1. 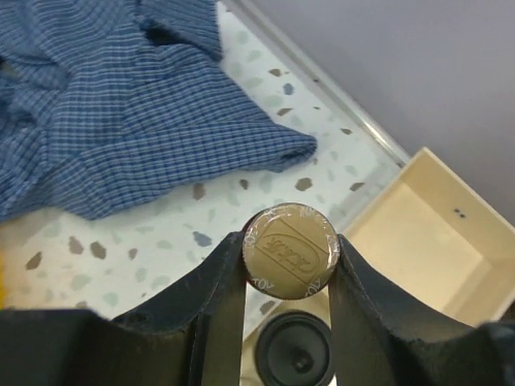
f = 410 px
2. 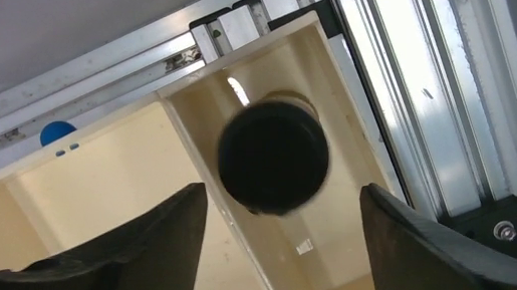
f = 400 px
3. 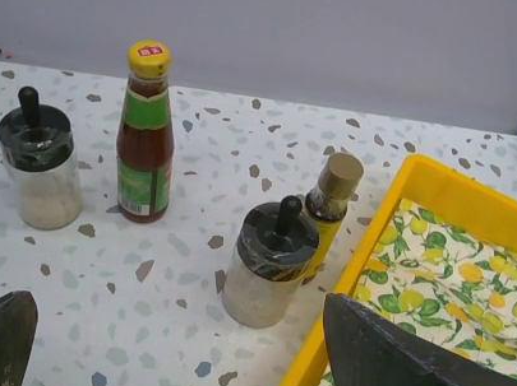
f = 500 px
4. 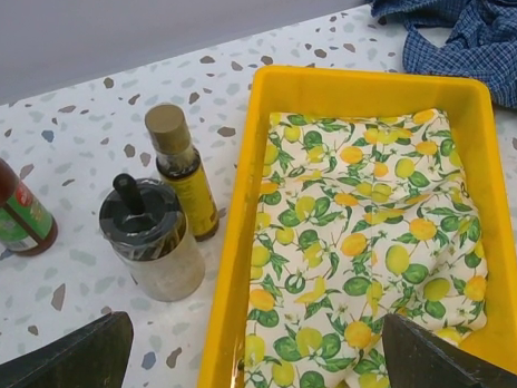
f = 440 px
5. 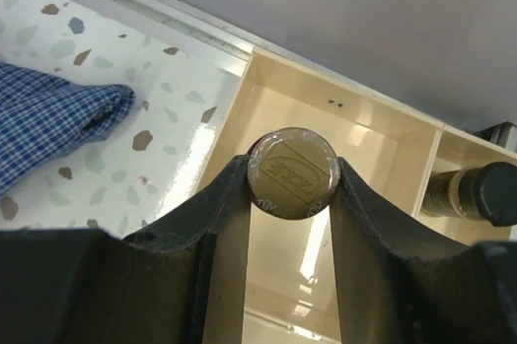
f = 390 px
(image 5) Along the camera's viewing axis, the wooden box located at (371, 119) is 0.323 metres out.
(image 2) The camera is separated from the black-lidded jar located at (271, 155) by 0.136 metres.
